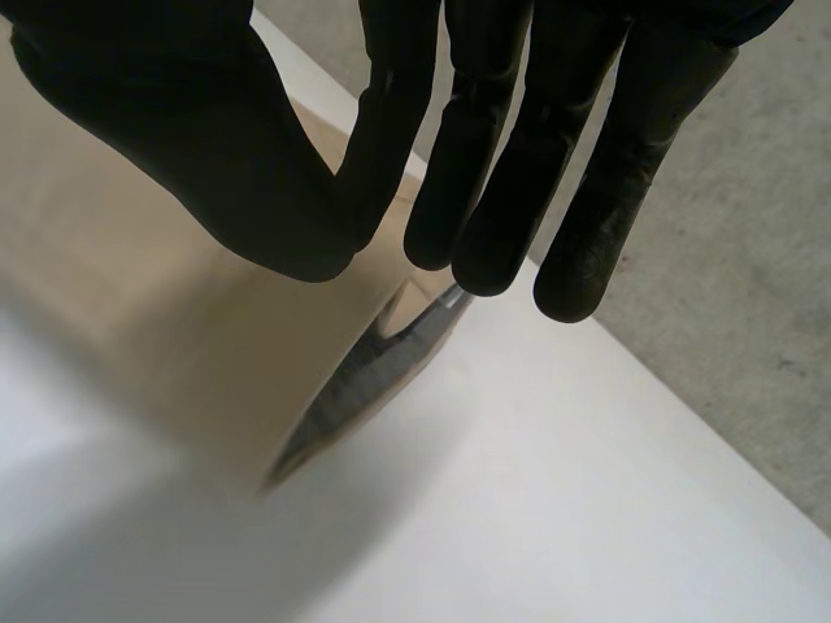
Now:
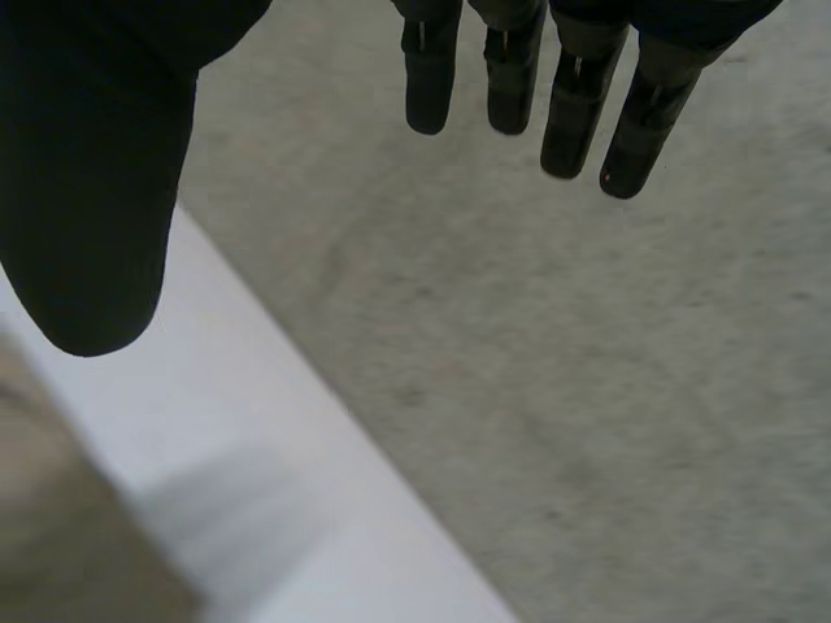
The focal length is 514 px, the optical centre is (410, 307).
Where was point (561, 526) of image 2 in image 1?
[796, 373]
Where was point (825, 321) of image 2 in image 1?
out of view
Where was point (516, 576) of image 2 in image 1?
[745, 424]
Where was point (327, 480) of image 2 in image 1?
[563, 337]
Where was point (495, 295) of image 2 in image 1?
[709, 147]
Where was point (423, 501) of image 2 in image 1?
[641, 360]
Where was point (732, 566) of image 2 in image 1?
out of view
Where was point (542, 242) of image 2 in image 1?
[765, 78]
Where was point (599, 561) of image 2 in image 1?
out of view
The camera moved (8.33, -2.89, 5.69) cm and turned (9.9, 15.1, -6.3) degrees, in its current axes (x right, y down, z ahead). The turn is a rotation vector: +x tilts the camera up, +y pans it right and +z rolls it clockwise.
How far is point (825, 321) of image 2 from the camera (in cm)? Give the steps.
Match in image 1: out of view, so can't triangulate
Depth ≈ 49.6 cm
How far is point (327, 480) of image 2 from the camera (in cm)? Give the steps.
Match in image 1: (563, 337)
Lens distortion: small
With the camera's turn undone = (563, 337) rotated by (-9.9, -15.1, 6.3) degrees = (416, 434)
Disparity in x = 416 - 327 = 89 px
Pixels from centre = 416 - 410 = 6 px
Depth = (focal length × move right - pixels from centre × move ahead) / disparity = (514 × 8.33 - 6 × 5.69) / 89 = (4281.62 - 34.14) / 89 = 4247.48 / 89 = 47.7 cm
